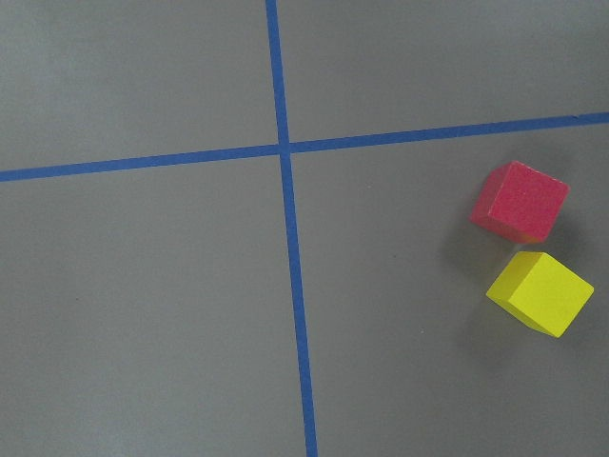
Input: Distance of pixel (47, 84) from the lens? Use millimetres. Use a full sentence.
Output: Pixel (47, 84) has a depth from the camera of 426 millimetres.
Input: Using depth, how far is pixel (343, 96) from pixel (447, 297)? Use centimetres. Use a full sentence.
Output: A straight line from pixel (343, 96) to pixel (447, 297) would be 20.7 centimetres long.
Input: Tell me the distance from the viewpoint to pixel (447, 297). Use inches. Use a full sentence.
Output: The range from the camera to pixel (447, 297) is 15.7 inches.
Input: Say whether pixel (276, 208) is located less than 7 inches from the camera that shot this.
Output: no
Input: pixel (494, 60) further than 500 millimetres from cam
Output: no
